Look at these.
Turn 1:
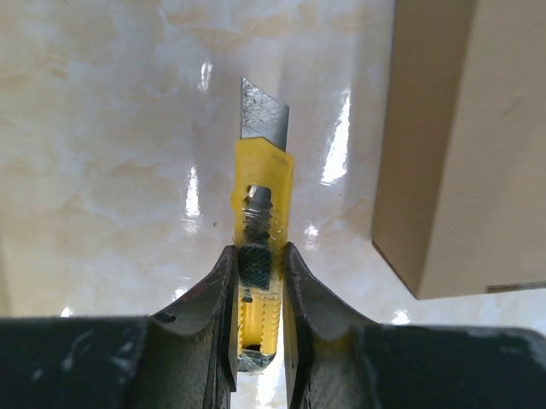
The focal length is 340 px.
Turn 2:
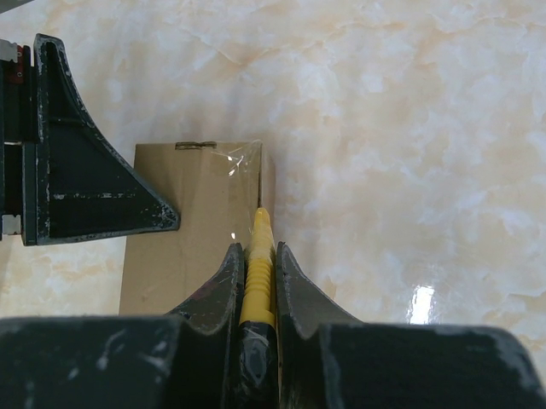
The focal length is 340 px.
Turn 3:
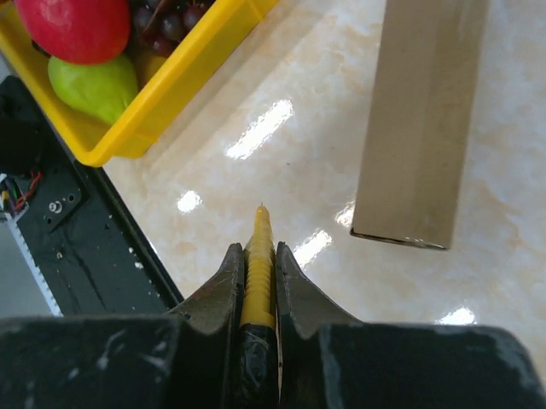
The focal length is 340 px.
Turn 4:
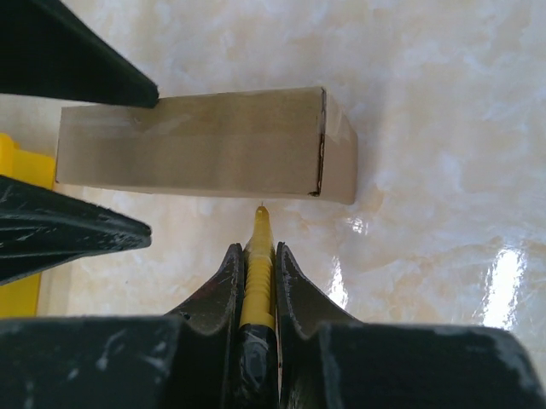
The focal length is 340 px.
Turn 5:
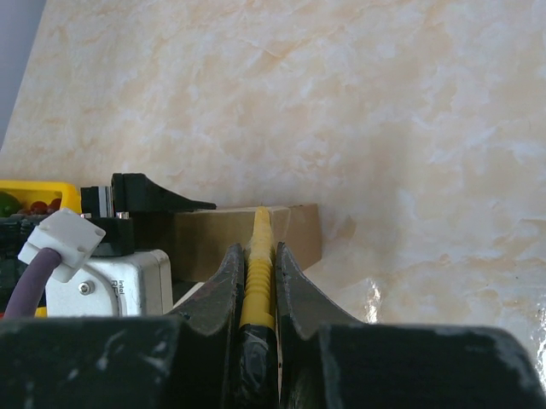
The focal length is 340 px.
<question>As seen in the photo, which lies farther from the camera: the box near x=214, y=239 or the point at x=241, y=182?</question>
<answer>point at x=241, y=182</answer>
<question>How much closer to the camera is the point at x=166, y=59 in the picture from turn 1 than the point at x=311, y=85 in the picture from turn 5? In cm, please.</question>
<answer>19.8</answer>
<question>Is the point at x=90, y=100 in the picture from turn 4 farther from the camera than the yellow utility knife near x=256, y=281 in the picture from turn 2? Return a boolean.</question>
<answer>True</answer>
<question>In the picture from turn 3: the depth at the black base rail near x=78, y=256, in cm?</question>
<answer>35.9</answer>
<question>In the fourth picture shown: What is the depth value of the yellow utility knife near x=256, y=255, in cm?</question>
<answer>12.6</answer>
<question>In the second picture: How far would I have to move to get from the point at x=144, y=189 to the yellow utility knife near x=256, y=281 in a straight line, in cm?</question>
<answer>12.4</answer>
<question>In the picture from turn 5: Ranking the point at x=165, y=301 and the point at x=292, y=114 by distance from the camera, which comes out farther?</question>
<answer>point at x=292, y=114</answer>
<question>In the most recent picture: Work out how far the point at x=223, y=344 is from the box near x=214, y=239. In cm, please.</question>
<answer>16.9</answer>
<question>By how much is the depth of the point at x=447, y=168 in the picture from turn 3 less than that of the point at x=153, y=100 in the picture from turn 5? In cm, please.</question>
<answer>27.6</answer>
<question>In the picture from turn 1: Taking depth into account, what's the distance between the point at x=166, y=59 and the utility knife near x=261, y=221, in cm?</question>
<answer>7.7</answer>
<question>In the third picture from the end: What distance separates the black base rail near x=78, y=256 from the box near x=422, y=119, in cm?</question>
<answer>35.7</answer>
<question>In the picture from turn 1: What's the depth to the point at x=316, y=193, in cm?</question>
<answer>16.8</answer>
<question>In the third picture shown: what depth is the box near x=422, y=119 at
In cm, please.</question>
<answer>17.3</answer>
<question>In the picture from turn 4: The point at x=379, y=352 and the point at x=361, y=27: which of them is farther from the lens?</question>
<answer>point at x=361, y=27</answer>
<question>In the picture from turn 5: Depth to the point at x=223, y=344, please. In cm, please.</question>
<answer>6.4</answer>
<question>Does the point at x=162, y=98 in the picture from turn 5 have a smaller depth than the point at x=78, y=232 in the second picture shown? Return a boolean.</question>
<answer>False</answer>
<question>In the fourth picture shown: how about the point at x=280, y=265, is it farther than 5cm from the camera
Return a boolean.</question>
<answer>True</answer>
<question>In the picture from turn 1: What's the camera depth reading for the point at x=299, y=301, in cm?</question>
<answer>8.6</answer>
